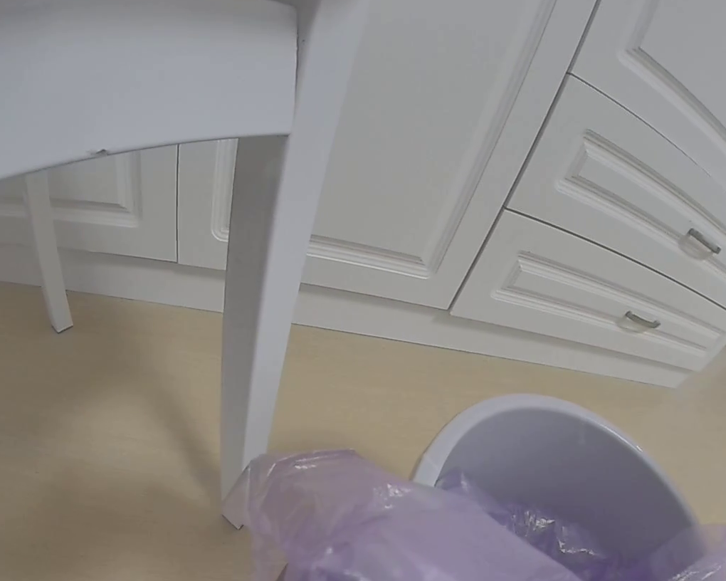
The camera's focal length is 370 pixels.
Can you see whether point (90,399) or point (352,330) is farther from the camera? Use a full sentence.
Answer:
Between point (90,399) and point (352,330), the object deeper in the scene is point (352,330).
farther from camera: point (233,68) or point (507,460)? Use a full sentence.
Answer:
As for point (233,68) and point (507,460), the farther away is point (507,460).
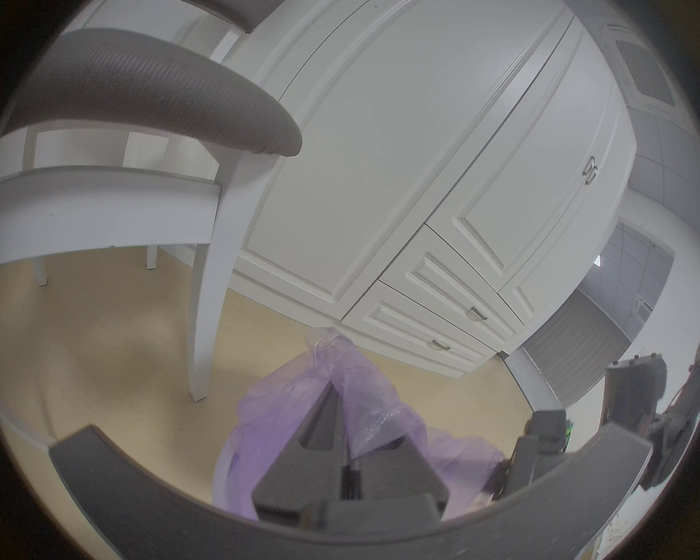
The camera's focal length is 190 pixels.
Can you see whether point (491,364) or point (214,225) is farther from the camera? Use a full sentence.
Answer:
Between point (491,364) and point (214,225), the object deeper in the scene is point (491,364).
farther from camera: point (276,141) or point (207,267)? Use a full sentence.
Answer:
As for point (276,141) and point (207,267), the farther away is point (207,267).
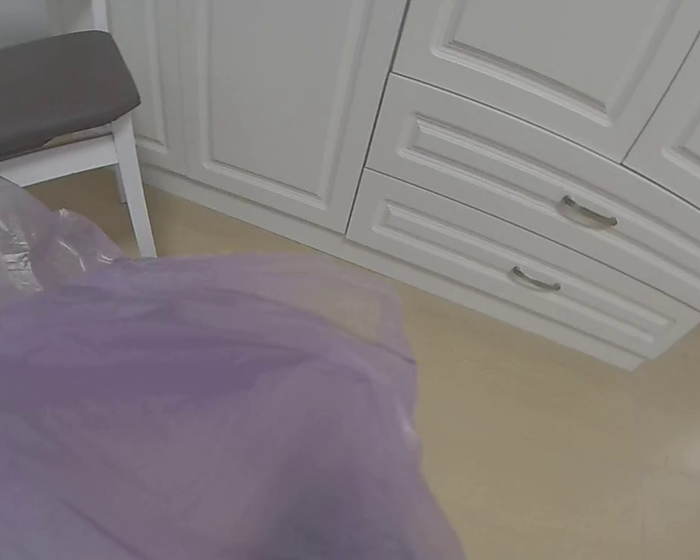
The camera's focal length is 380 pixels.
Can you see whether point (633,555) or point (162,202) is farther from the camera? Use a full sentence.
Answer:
Between point (633,555) and point (162,202), the object deeper in the scene is point (162,202).
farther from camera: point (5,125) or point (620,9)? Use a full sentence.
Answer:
As for point (5,125) and point (620,9), the farther away is point (620,9).
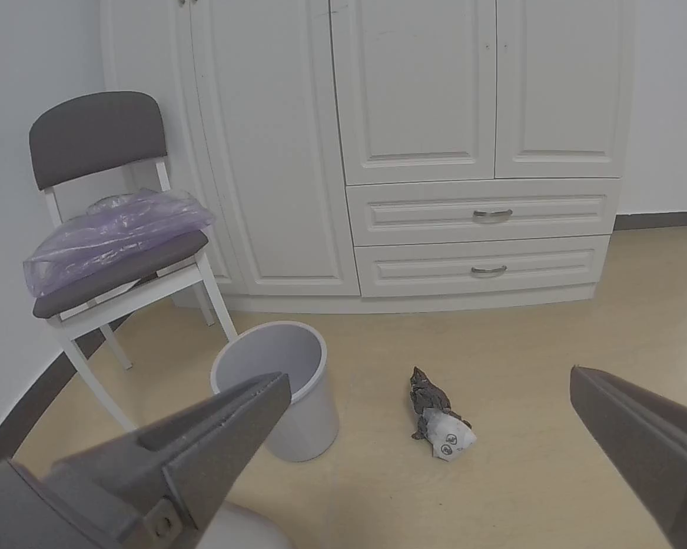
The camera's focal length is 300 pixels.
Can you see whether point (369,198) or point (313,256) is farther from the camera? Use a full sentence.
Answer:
Between point (369,198) and point (313,256), the object deeper in the scene is point (313,256).
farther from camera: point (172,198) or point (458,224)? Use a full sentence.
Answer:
As for point (172,198) and point (458,224), the farther away is point (458,224).
